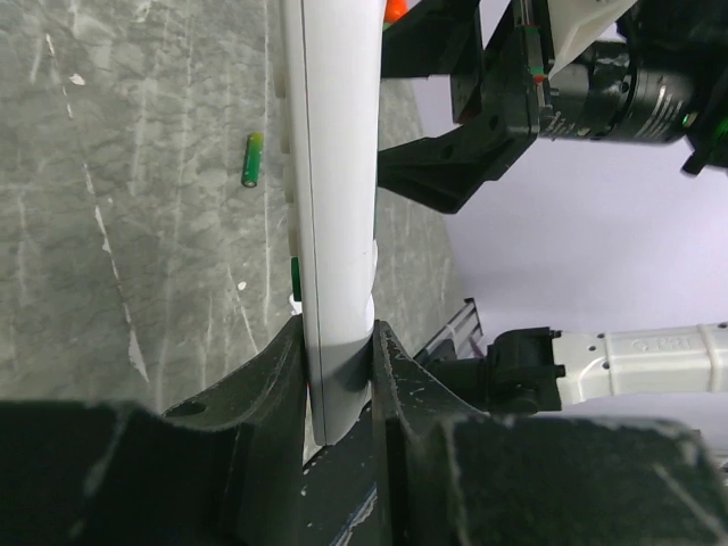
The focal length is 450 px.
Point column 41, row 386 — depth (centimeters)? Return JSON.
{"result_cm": 18.0}

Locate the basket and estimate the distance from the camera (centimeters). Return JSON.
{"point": null, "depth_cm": null}

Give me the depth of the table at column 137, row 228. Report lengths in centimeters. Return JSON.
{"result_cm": 23.4}

